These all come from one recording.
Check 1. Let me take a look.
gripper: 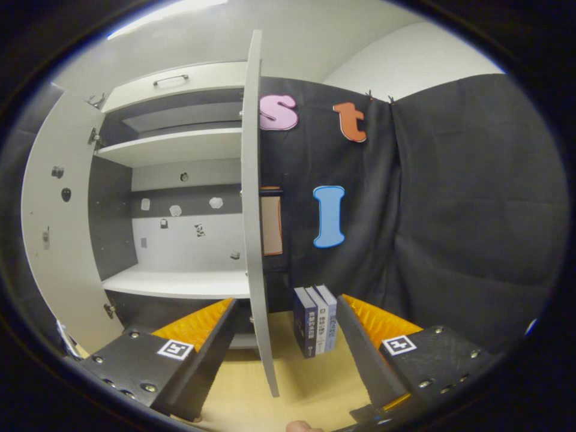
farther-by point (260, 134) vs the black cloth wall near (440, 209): 0.159 m.
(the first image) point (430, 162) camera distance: 0.633 m.
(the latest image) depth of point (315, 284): 0.815 m.
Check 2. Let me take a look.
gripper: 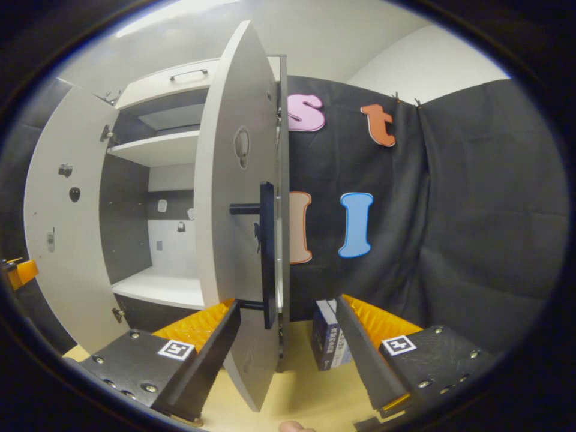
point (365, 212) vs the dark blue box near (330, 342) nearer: The dark blue box near (330, 342).
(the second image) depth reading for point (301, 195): 0.731 m.
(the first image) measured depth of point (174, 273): 0.581 m.
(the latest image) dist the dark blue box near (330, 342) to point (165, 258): 0.659 m.
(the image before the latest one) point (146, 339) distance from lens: 0.058 m.
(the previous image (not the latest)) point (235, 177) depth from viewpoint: 0.688 m.
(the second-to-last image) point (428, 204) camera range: 0.649 m.
